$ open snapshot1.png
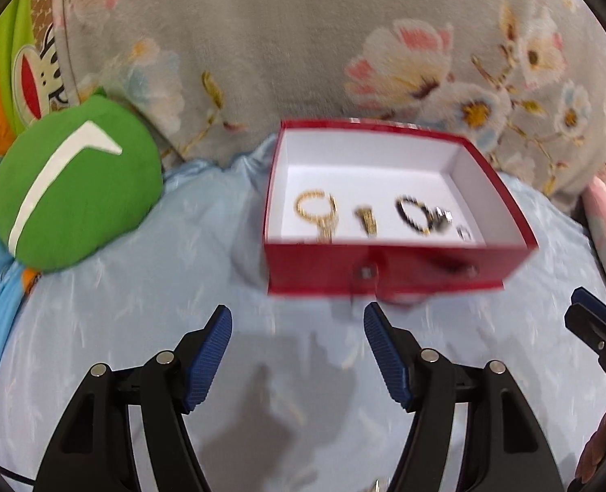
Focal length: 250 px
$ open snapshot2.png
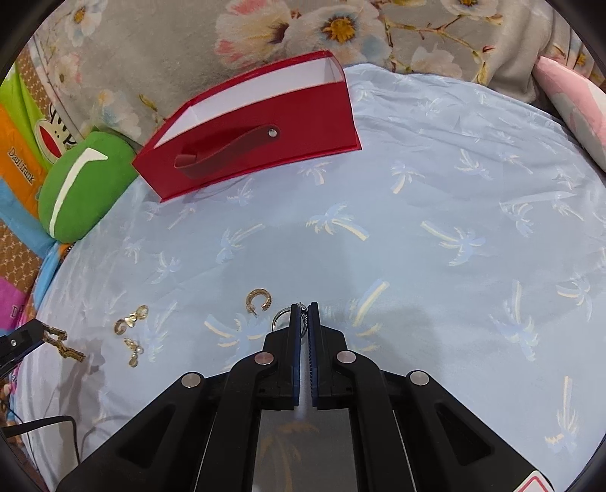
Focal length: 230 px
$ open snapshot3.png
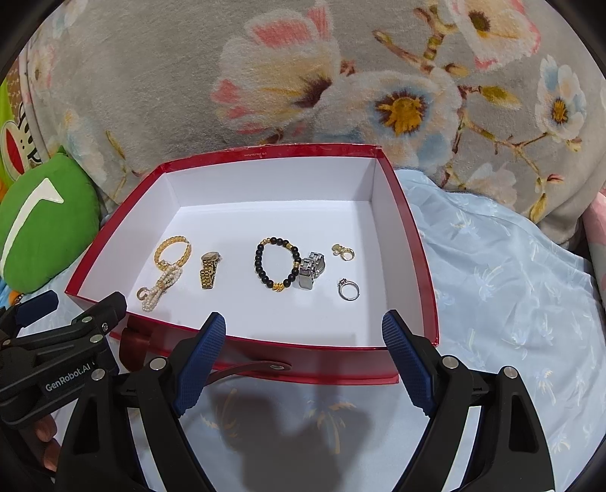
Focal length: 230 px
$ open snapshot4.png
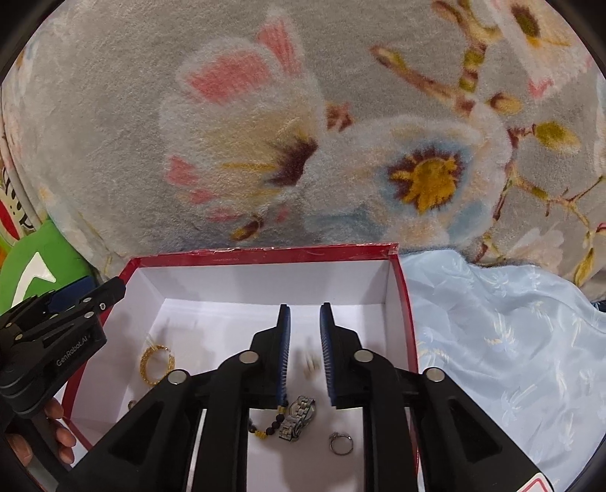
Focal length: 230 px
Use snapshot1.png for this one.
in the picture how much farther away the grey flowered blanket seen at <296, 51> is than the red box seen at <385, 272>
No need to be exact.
5 cm

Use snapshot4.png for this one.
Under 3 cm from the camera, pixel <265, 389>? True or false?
False

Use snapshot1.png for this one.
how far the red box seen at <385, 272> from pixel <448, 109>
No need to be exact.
35 cm

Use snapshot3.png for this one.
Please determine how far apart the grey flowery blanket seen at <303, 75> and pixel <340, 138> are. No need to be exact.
11 cm

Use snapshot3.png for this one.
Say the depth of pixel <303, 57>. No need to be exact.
21 cm

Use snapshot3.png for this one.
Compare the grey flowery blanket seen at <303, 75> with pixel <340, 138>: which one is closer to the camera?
The grey flowery blanket seen at <303, 75>

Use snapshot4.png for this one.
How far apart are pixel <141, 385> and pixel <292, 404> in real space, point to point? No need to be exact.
20 cm

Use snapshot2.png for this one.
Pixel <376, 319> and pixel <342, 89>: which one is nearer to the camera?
Pixel <376, 319>

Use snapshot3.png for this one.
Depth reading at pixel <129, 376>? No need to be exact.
6 cm

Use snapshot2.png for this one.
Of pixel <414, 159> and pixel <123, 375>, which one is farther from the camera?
Pixel <414, 159>

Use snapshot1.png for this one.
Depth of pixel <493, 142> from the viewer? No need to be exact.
39 cm

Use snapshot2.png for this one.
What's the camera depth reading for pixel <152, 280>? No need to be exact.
21 cm

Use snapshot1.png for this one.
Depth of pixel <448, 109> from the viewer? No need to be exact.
35 cm

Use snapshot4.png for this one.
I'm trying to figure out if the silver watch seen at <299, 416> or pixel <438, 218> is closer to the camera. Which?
The silver watch seen at <299, 416>

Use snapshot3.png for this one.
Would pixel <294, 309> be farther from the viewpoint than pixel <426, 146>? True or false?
False

